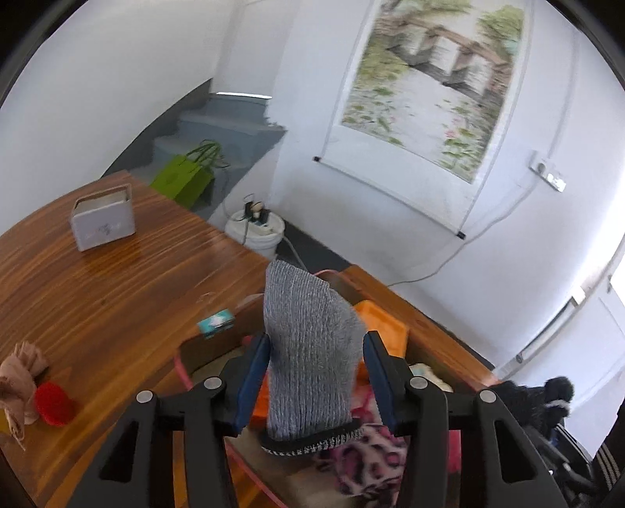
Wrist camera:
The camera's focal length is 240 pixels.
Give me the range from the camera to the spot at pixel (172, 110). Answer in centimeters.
That's 120.5 cm.
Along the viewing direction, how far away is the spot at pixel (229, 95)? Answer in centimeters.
Its depth is about 128.7 cm.
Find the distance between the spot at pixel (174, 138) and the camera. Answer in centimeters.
The depth is 130.4 cm.
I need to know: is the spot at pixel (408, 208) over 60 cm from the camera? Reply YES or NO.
YES
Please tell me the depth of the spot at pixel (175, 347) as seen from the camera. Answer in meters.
0.197 m.
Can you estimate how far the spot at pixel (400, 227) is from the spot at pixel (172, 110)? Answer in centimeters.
Best guess: 173.4 cm.
